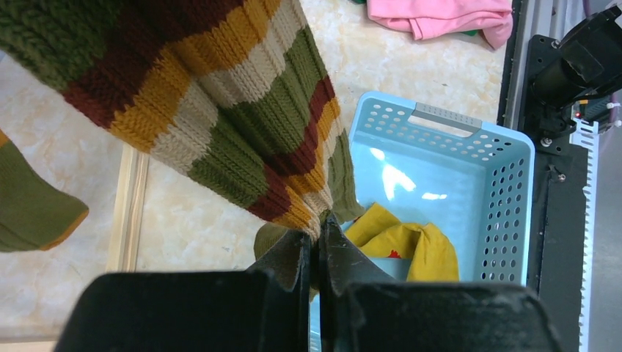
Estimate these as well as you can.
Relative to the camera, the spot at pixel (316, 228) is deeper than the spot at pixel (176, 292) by 3.1 in.
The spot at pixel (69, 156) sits 16.1 in from the camera.
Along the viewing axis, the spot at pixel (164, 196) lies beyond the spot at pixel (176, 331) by 14.6 in.
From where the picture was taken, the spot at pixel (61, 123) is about 16.6 in away.
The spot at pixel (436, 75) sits 18.8 in from the camera.
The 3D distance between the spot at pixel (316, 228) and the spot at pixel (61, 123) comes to 18.5 in.
